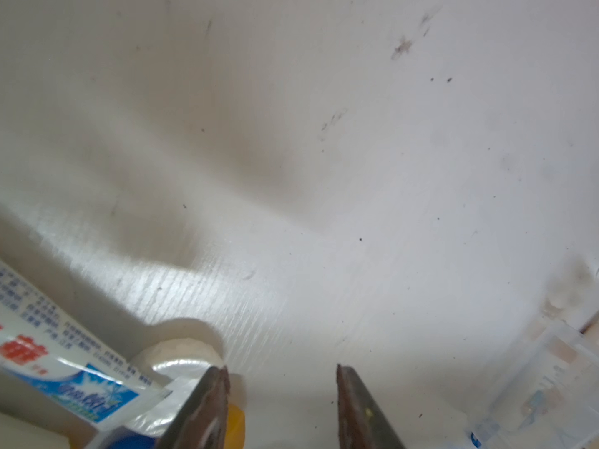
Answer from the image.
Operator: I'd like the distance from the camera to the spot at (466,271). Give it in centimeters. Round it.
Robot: Around 20 centimetres
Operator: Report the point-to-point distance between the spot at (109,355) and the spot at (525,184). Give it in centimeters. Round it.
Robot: Around 24 centimetres
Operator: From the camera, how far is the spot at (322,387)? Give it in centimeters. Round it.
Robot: Around 18 centimetres
